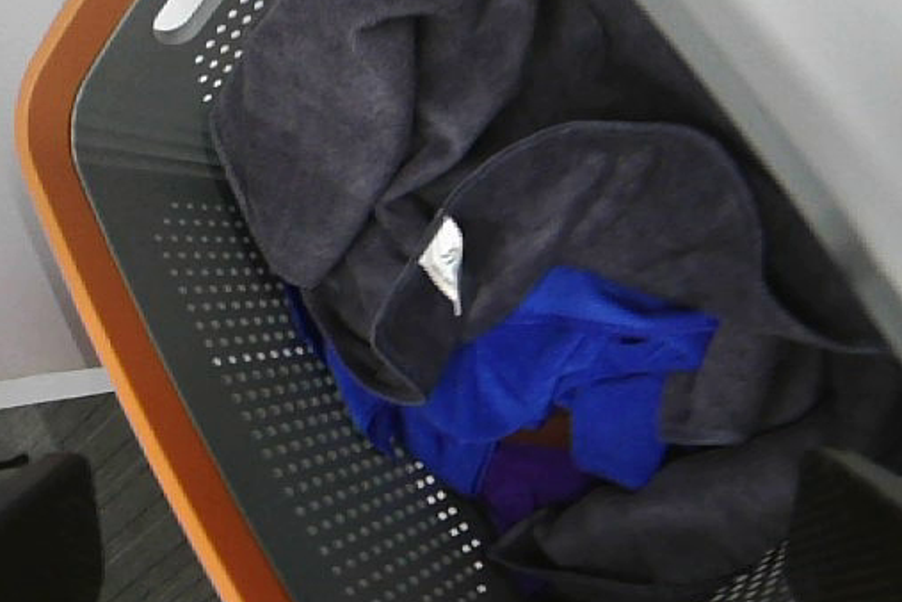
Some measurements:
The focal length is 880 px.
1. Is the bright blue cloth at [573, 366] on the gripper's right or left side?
right
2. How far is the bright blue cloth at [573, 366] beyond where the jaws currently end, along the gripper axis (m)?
0.258 metres
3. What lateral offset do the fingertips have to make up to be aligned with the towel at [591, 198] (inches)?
right by 2.8 inches
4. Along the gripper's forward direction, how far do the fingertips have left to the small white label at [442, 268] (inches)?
9.7 inches
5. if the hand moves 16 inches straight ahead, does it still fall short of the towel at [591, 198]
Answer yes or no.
no
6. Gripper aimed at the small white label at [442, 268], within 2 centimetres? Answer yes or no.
no
